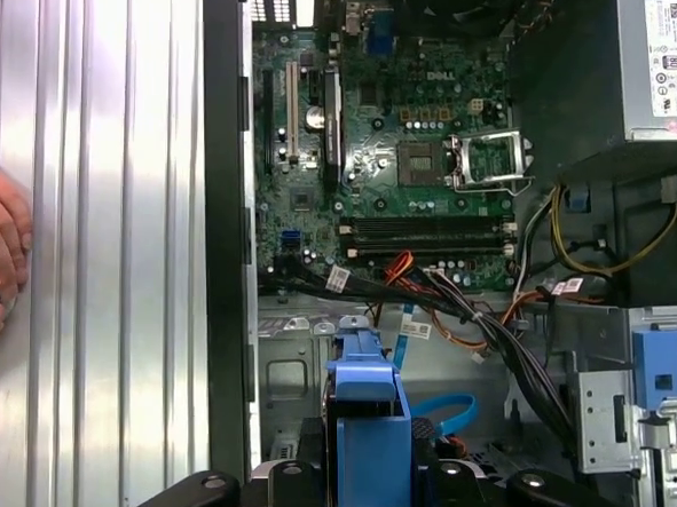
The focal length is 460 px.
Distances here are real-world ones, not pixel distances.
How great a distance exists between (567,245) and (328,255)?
0.23m

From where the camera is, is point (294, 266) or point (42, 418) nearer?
point (294, 266)

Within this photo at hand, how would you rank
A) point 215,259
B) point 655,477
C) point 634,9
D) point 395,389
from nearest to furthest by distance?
point 395,389
point 215,259
point 655,477
point 634,9

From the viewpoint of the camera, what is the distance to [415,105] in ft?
1.40

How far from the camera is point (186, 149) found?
0.42m

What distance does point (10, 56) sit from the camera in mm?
418

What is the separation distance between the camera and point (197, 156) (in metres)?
0.42

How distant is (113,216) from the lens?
0.41 m

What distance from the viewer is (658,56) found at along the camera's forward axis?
29.7 centimetres

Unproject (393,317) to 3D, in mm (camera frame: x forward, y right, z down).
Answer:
(371, 45, 52)

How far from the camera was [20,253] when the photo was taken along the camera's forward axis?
0.39 metres

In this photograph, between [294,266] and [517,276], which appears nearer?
[294,266]

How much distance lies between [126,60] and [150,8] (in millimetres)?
56

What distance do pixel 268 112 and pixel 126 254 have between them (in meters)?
0.18

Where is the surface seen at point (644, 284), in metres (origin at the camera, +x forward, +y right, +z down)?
(0.397, 0.269, 0.027)

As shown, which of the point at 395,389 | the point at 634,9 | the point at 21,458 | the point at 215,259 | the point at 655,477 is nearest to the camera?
the point at 395,389

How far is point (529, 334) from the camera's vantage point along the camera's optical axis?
38.4 centimetres

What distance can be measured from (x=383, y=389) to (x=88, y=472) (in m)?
0.39

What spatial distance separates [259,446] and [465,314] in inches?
7.40

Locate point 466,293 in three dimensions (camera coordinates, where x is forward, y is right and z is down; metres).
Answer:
(0.417, 0.117, 0.037)

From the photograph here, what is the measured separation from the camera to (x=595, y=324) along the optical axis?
1.010 ft

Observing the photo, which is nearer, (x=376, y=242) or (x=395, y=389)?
(x=395, y=389)

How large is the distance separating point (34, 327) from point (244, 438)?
27.5 centimetres
